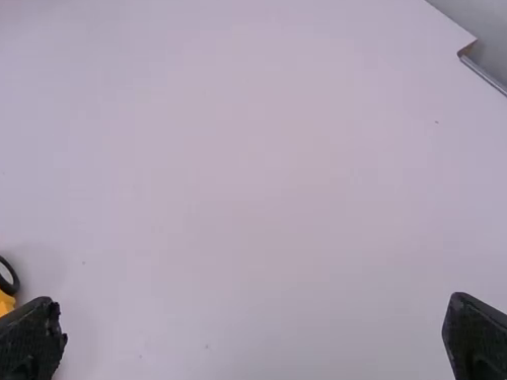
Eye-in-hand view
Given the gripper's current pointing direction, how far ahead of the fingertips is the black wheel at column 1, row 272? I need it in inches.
4 inches.
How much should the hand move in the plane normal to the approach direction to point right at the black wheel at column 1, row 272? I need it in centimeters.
14 centimeters to the left; 8 centimeters down.
